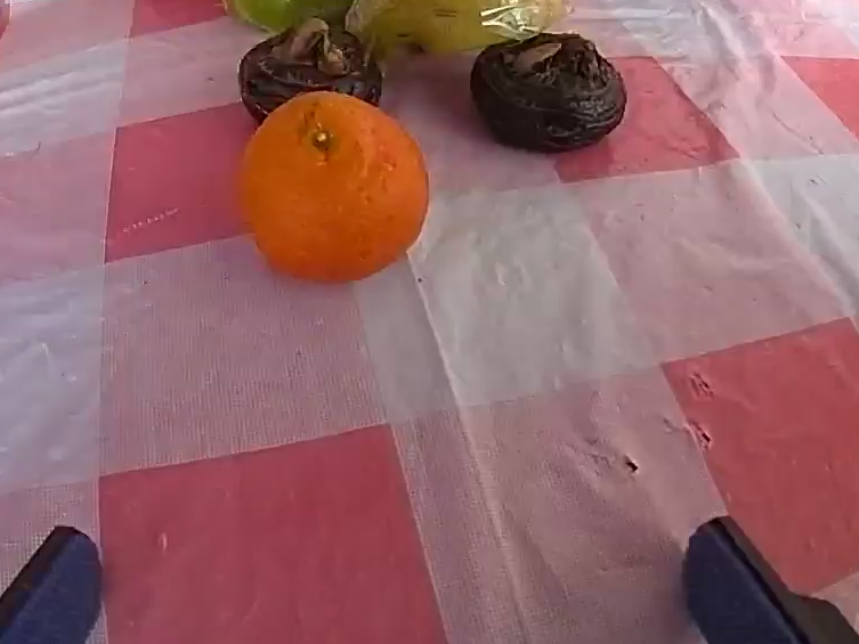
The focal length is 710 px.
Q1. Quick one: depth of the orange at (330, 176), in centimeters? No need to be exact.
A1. I'd say 13 cm.

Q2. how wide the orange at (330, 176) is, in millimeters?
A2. I'd put it at 38 mm.

